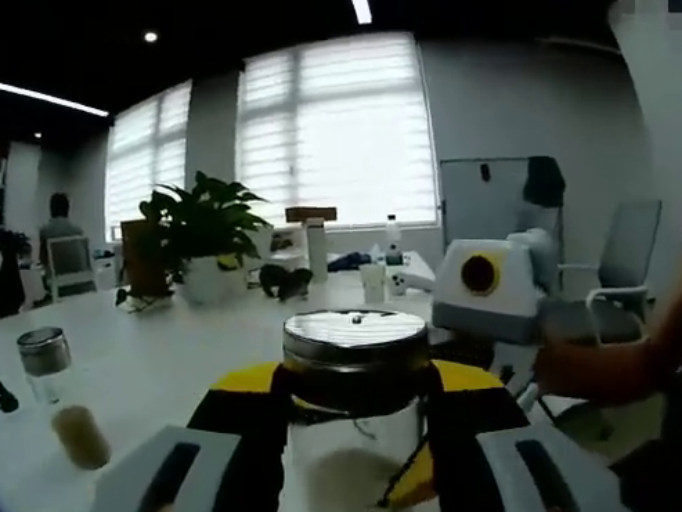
Operator: Given pixel (x=390, y=92) and pixel (x=541, y=136), return the one closer to the camera.
Options: pixel (x=541, y=136) | pixel (x=390, y=92)
Robot: pixel (x=541, y=136)
Operator: Distance of pixel (x=151, y=101) from camera < 2 metres?
Options: No | Yes
Robot: No
Operator: how far pixel (x=349, y=147) from pixel (x=270, y=368)
Options: 2.32 metres | 7.63 metres | 4.21 metres | 13.84 metres
Robot: 2.32 metres
